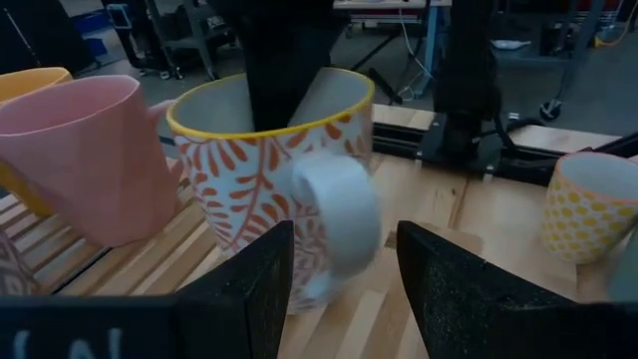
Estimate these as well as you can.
**Question:** After rotating this photo by 180 degrees, is the patterned mug at (274, 179) to the left or right of the pink mug at (86, 155)?
**Answer:** left

**Question:** A shout from the camera bounces off each object. Which of the pink mug at (86, 155) or the patterned mug at (274, 179) sends its echo back quicker?
**Answer:** the patterned mug

**Question:** With pixel x growing to the right, is the gripper's x-coordinate larger or smaller than the pink mug at (86, 155)'s in the camera image?
**Answer:** larger

**Question:** In a depth map from this camera where larger values mean farther, would the patterned mug at (274, 179) have a smaller value than the pink mug at (86, 155)?
**Answer:** yes

